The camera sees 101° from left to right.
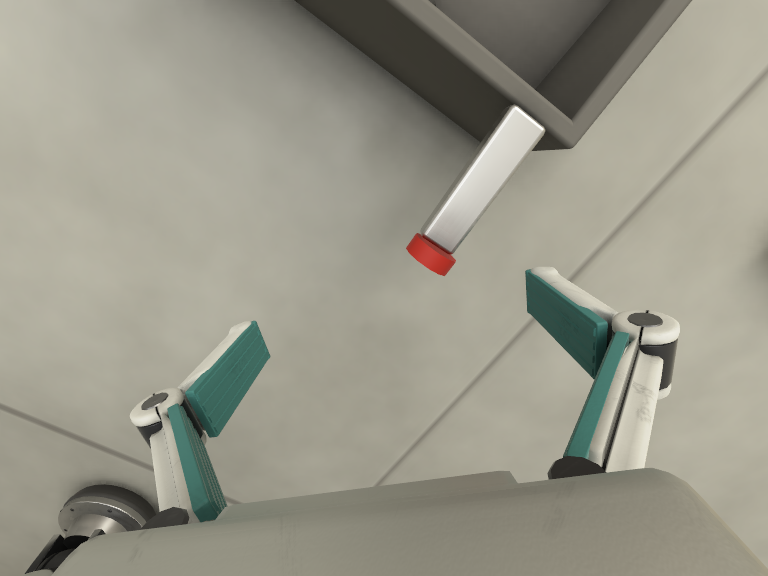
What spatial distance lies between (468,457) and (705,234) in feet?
0.911

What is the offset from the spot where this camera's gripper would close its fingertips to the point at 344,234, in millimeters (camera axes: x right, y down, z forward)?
(-33, -55, 68)

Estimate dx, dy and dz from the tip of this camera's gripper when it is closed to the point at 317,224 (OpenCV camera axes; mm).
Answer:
(-53, -63, 66)

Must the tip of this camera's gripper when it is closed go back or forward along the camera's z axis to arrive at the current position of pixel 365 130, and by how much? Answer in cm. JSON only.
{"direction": "forward", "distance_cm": 4.1}

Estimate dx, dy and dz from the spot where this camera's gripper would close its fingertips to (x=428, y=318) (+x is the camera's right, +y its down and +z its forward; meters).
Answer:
(0.034, 0.011, 0.094)

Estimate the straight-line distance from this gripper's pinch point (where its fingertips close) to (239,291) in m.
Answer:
0.151

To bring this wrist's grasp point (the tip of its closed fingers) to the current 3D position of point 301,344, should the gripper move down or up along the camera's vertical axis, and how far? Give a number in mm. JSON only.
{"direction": "down", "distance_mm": 35}

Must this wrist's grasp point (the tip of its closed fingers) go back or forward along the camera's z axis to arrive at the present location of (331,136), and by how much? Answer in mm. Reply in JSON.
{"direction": "forward", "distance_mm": 43}

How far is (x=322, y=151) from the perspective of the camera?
21.8 cm

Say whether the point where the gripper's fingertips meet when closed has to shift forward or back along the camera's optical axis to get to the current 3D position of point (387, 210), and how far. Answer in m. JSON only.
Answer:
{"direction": "forward", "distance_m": 0.061}

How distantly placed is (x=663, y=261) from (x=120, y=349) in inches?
18.10

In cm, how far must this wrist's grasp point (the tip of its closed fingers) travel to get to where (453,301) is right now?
10.3

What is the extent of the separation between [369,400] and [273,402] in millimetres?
92

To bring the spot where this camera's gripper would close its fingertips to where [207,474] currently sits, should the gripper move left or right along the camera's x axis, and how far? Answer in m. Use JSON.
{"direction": "left", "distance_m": 0.054}

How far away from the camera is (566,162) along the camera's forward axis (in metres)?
0.218

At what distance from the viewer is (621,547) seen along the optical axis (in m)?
0.037

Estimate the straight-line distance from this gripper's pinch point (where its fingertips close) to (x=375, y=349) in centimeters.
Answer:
11.4

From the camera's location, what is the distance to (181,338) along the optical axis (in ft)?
0.913

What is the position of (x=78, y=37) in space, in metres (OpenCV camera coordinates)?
(-0.190, -0.156, 0.197)

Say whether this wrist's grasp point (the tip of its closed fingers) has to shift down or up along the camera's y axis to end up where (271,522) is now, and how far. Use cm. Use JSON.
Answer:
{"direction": "down", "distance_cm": 2.1}
